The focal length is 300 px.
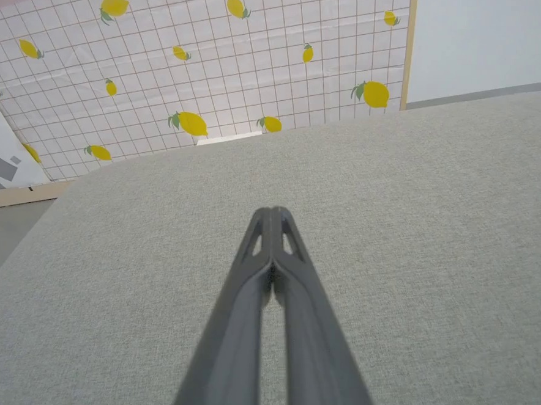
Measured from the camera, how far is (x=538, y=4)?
0.962 metres

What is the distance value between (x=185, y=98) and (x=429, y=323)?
0.881m

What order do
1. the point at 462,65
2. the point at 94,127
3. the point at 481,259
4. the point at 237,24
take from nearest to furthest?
the point at 481,259
the point at 237,24
the point at 94,127
the point at 462,65

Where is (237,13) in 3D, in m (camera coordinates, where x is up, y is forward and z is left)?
(0.502, 0.768, 0.088)

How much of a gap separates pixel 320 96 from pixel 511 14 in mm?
728

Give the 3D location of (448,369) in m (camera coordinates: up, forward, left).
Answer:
(-0.101, 0.179, -0.107)

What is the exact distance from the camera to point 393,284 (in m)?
0.221

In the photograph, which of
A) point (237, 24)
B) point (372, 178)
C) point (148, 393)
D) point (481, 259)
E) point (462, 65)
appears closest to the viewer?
point (148, 393)

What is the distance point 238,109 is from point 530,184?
0.789 m

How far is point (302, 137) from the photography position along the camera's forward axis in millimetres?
435

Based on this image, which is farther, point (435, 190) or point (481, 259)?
point (435, 190)

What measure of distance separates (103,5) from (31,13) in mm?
195

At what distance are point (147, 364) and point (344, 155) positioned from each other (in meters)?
0.292

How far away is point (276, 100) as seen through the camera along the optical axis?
3.024ft

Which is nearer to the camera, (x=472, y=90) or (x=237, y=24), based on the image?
(x=237, y=24)

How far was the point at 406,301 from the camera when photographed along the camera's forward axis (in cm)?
21.0

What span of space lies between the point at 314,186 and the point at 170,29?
0.715 meters

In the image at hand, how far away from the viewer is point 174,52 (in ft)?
2.668

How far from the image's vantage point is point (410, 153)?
0.346 metres

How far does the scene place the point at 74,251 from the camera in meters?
0.310

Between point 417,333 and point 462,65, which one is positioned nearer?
point 417,333

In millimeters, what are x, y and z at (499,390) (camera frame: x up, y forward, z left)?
(-108, 169, -131)

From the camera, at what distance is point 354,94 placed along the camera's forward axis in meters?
0.932
